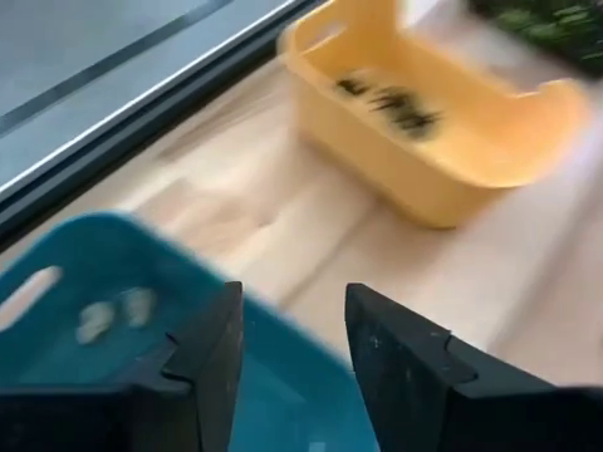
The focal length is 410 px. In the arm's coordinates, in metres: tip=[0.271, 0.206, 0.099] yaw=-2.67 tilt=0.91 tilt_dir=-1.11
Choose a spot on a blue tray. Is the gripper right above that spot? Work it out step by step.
Blue tray: at (300, 412)
Where the gripper would land: (280, 369)
Gap right in the picture ≈ 0.010 m
Gap up in the picture ≈ -0.014 m
Picture right, in the arm's axes = (cos(yaw), sin(yaw)) = (cos(-2.67), sin(-2.67)) = (-0.891, -0.454)
Picture up, in the arm's axes = (-sin(yaw), cos(yaw)) = (0.454, -0.891)
Move = gap right · picture right + gap up · picture up = 0.010 · (-0.891, -0.454) + (-0.014) · (0.454, -0.891) = (-0.015, 0.008) m
Target = tip + move = (0.271, 0.206) + (-0.015, 0.008) = (0.256, 0.214) m
Distance to move = √((-0.015)² + 0.008²) = 0.017 m
Lined up (within 0.02 m)? 0.017 < 0.02, so yes
